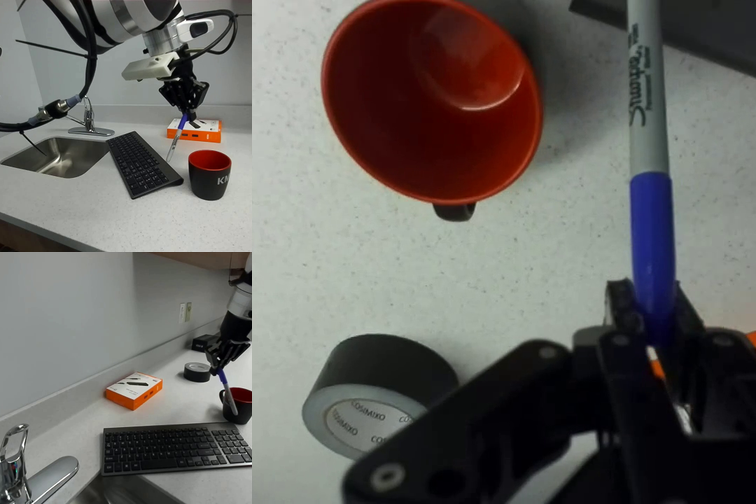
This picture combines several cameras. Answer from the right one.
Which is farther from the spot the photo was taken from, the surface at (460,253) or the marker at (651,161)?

The surface at (460,253)

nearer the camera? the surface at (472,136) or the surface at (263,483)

The surface at (472,136)

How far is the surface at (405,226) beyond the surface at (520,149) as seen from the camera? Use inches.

5.1in

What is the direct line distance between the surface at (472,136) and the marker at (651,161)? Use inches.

5.7in

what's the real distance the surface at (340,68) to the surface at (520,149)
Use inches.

3.1in

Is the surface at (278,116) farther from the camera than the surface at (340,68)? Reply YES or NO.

YES

